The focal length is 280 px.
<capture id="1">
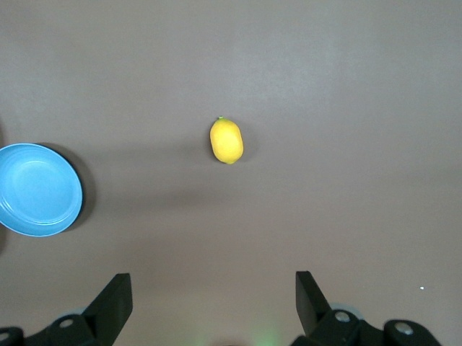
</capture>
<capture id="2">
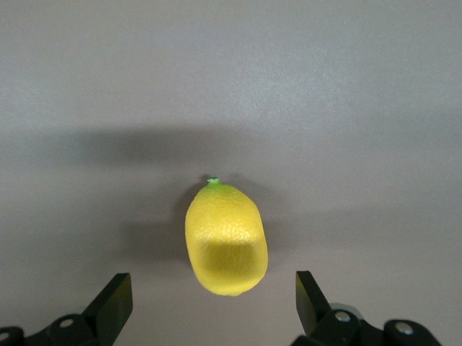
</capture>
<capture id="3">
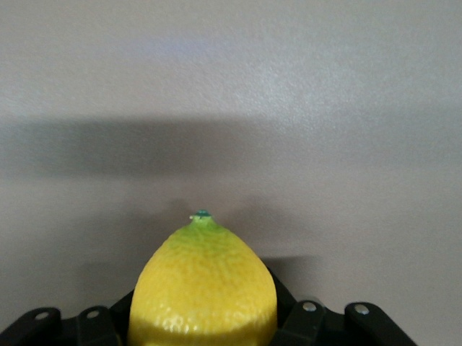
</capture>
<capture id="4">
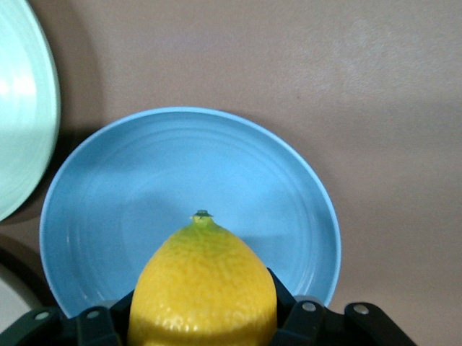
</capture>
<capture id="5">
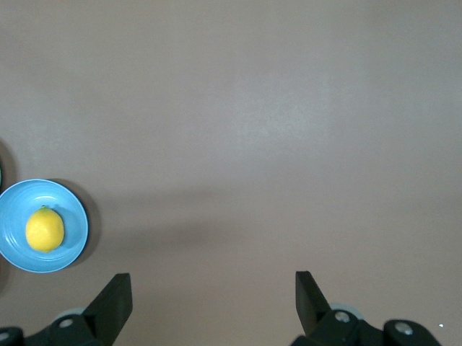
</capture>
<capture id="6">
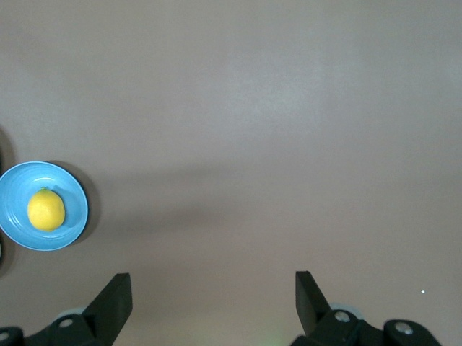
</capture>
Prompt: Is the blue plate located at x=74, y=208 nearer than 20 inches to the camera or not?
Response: No.

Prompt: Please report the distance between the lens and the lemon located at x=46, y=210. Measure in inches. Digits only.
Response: 22.1

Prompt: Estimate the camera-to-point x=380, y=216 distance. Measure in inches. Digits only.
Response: 25.1

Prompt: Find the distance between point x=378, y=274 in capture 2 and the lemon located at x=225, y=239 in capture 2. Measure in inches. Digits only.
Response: 6.6

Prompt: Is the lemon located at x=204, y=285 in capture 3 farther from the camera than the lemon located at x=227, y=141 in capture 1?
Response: No.

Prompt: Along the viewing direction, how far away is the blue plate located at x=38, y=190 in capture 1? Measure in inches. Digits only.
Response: 22.9

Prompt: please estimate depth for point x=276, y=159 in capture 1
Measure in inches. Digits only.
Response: 23.1

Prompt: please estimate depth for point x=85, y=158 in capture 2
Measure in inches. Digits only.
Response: 9.2

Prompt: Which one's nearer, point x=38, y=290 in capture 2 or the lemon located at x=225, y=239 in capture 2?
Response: lemon located at x=225, y=239 in capture 2

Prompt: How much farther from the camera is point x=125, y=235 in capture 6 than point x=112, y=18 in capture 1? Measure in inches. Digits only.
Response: 4.6

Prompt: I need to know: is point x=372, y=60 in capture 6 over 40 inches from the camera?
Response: No.

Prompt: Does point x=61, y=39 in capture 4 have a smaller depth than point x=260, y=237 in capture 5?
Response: Yes.

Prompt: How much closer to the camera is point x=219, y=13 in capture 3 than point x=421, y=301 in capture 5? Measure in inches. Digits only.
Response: 19.1

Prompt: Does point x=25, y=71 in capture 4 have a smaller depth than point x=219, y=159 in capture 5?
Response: Yes.

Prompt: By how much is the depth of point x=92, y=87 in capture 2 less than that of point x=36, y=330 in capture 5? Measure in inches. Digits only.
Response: 15.8

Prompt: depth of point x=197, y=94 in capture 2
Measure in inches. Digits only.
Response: 8.8

